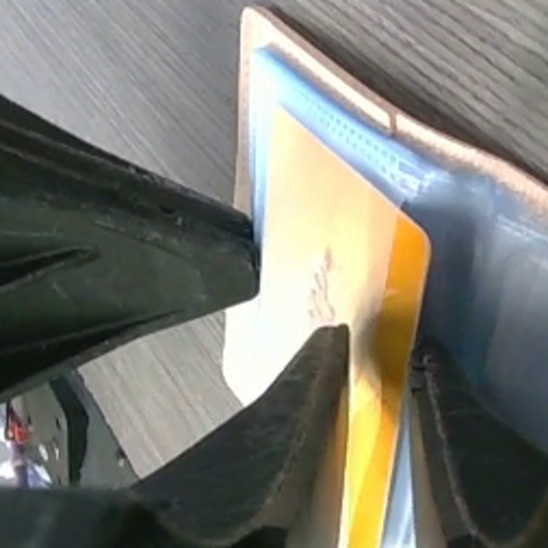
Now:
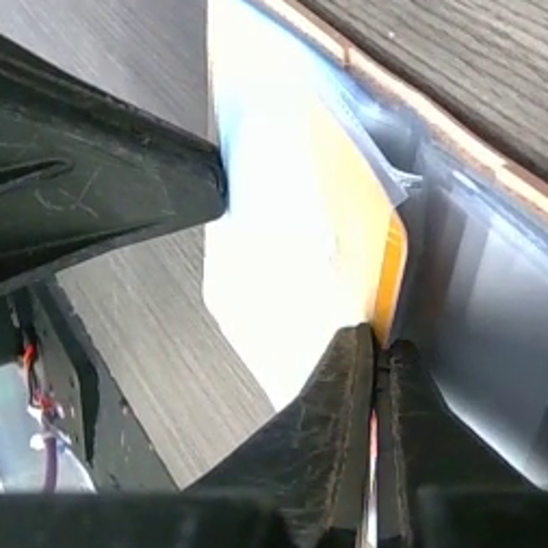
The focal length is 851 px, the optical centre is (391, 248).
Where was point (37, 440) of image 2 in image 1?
[7, 469]
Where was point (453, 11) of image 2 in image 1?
out of view
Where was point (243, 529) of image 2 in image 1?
on the gripper
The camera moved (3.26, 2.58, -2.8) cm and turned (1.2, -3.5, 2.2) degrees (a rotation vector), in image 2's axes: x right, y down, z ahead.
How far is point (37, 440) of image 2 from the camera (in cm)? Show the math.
In image 1: (7, 469)
Lens distortion: small
Without the rotation = (7, 469) rotated by (-1.2, 3.5, -2.2) degrees = (75, 496)
Shift in y = 496 - 440 = 56 px
Pixels from centre = 496 - 248 = 248 px
Depth = (focal length × move down - pixels from centre × move ahead) / shift = (851 × 2.58 - 248 × (-2.8)) / 56 = (2195.58 - (-694.4)) / 56 = 2889.98 / 56 = 51.6 cm
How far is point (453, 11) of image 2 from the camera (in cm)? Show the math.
In image 1: out of view, so can't triangulate
Estimated depth ≈ 13.4 cm
